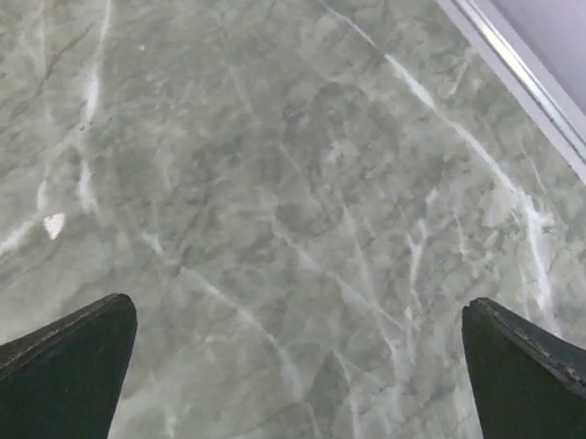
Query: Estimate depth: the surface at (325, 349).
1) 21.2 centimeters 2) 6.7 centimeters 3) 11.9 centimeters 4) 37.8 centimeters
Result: 1
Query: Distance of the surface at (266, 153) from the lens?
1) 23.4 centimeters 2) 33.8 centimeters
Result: 1
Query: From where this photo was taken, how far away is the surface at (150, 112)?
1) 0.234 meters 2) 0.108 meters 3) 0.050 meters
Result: 1
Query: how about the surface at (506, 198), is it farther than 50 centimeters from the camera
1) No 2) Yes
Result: 1
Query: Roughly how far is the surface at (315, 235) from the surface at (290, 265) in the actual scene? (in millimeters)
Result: 16 millimeters.
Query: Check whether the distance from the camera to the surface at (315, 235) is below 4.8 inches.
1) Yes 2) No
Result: 2
